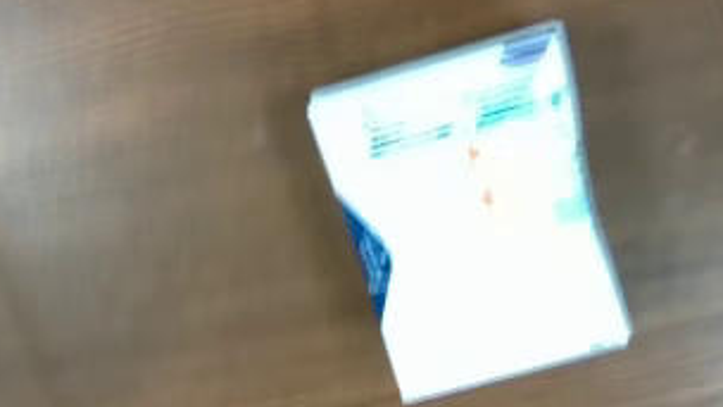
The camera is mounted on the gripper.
The camera's distance to the spot at pixel x=657, y=272 comes out to 0.29 m.
The camera's distance to the spot at pixel x=112, y=153 comes out to 0.29 m.
The camera's distance to the spot at pixel x=453, y=282 comes out to 0.25 m.
The camera's distance to the spot at pixel x=526, y=274 comes out to 0.25 m.
The camera's distance to the spot at pixel x=574, y=182 comes out to 0.24 m.
